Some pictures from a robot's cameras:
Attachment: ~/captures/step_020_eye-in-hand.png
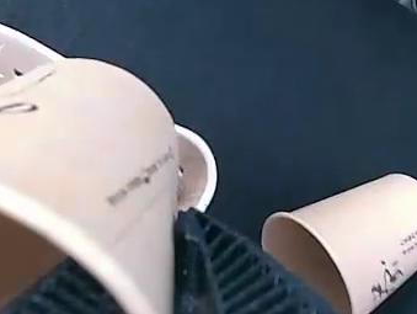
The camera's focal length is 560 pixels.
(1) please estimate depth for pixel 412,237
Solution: 30.0cm
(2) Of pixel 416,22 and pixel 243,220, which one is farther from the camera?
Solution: Pixel 416,22
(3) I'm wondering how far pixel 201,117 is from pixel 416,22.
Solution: 17.7cm
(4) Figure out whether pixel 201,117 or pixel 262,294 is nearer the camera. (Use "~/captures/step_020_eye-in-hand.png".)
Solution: Pixel 262,294
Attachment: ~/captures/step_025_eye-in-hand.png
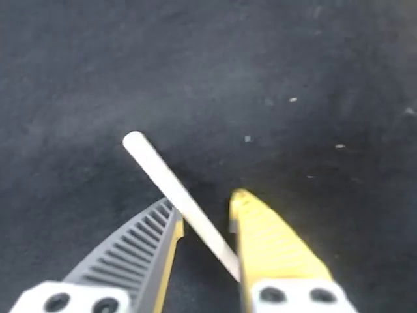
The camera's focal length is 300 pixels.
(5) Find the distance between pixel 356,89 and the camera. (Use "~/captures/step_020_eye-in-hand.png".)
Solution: 38.3cm
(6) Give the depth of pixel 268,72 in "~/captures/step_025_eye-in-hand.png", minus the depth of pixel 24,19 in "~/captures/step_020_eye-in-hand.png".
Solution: -24.7cm
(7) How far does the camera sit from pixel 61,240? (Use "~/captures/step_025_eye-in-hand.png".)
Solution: 13.4cm
